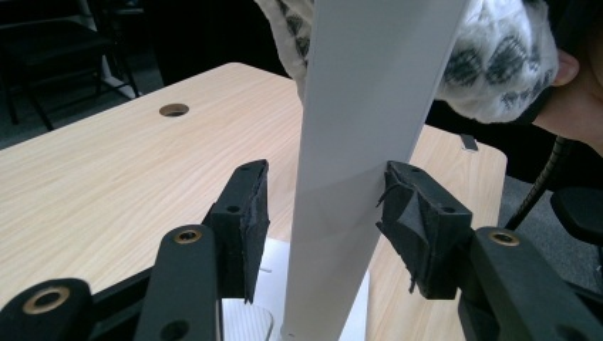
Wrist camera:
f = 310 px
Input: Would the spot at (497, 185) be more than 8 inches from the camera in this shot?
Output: yes
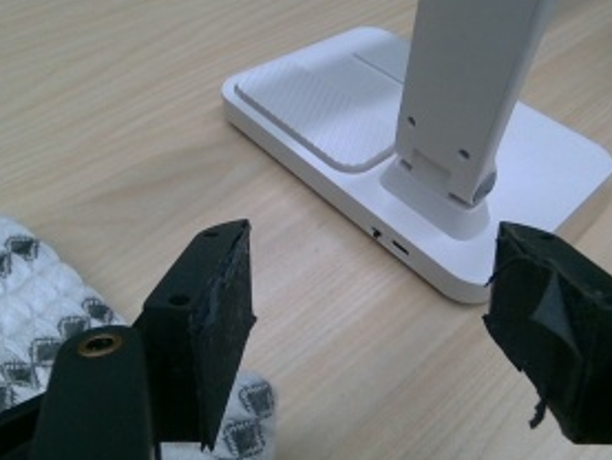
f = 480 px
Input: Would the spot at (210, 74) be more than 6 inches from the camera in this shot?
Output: yes
